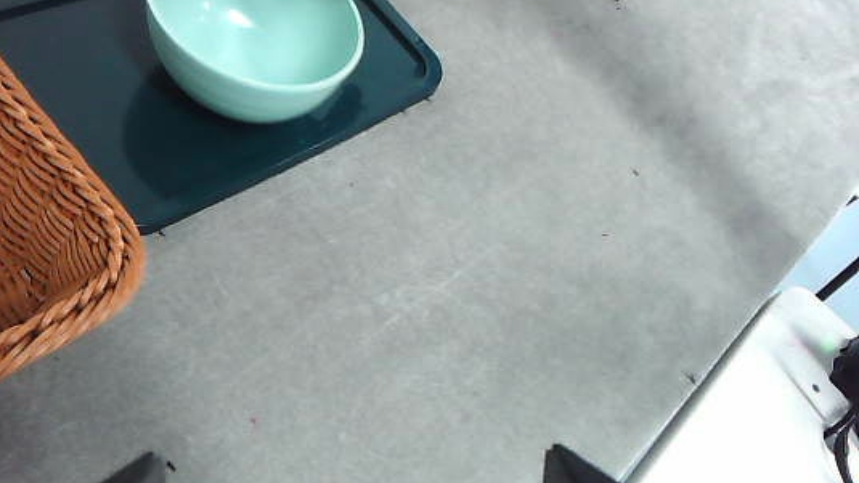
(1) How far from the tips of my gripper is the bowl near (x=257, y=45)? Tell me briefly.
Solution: That's about 39.0 cm.
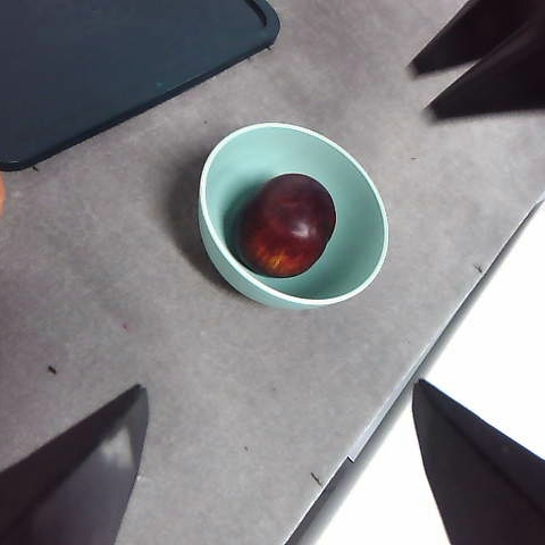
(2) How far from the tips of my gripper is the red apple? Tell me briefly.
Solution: That's about 18.2 cm.
